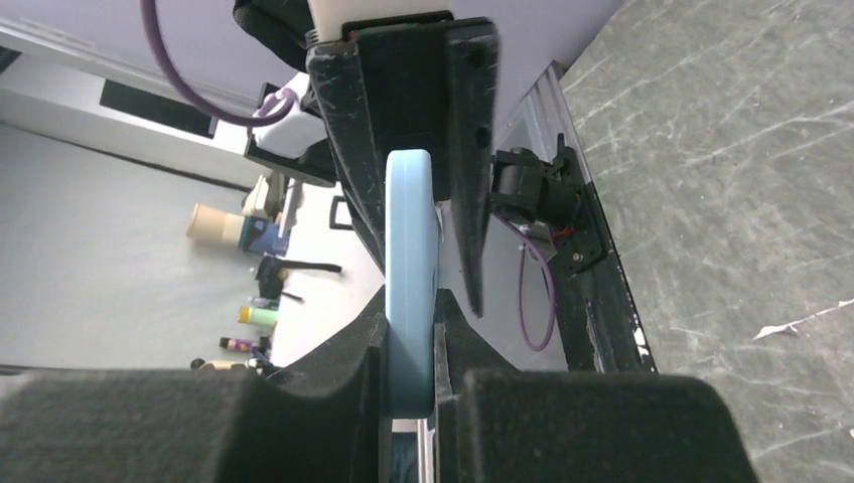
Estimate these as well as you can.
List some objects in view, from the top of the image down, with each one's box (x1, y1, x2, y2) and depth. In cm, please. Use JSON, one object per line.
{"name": "beige cup", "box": [186, 203, 245, 246], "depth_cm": 288.0}
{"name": "blue container", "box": [239, 216, 290, 256], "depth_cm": 295.1}

